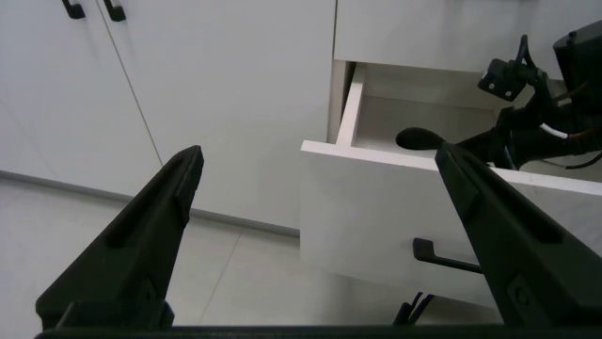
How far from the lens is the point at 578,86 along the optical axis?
0.295 meters

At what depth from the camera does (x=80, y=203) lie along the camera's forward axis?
91.2cm

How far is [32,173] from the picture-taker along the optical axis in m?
0.839

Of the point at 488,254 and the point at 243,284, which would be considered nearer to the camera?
the point at 488,254

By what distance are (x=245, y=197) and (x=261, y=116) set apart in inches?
8.54

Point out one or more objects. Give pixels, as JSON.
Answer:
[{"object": "spoon bowl", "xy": [420, 139]}]

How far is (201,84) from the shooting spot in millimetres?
542

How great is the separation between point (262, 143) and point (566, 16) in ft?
1.541

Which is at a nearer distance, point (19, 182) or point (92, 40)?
point (92, 40)

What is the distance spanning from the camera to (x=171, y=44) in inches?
20.04

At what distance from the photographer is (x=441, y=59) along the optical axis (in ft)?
1.421

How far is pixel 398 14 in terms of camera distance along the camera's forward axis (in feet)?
1.345

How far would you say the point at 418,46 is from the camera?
0.428 meters

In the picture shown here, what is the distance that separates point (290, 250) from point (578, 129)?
0.626 m

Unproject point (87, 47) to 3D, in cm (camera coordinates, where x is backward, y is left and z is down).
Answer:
(-55.0, 37.8, -22.8)

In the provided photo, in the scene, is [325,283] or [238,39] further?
[325,283]

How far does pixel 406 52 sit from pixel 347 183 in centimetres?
23.3

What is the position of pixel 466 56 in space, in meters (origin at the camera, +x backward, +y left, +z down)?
(-0.422, -0.229, -0.164)
